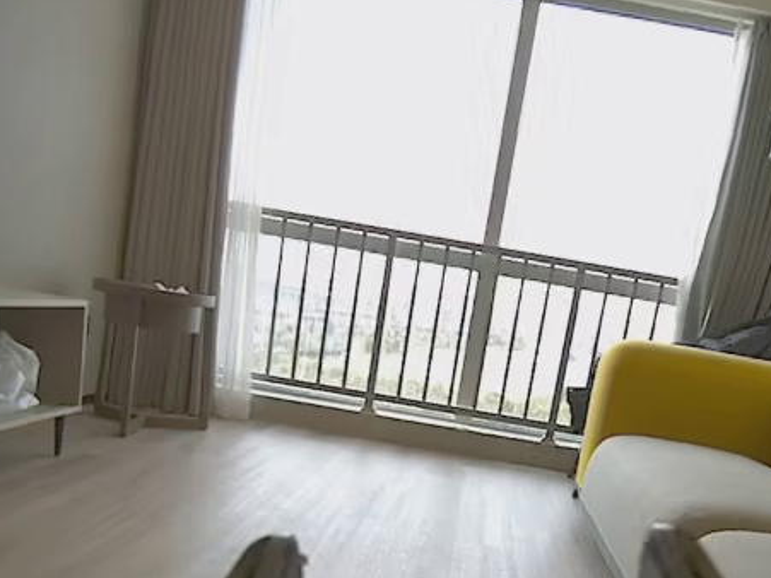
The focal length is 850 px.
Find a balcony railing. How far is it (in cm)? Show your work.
Location: (423, 322)
Endpoints: (444, 414), (473, 244)
Apparent span = √((473 - 444)² + (414 - 244)²) = 172 px
Physical span ≈ 77.2 cm
Depth = focal length × physical span / apparent span = 850 × 77.2 / 172 = 381.5 cm
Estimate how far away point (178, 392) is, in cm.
335.9
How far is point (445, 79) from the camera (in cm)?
372.3
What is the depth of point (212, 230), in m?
3.437
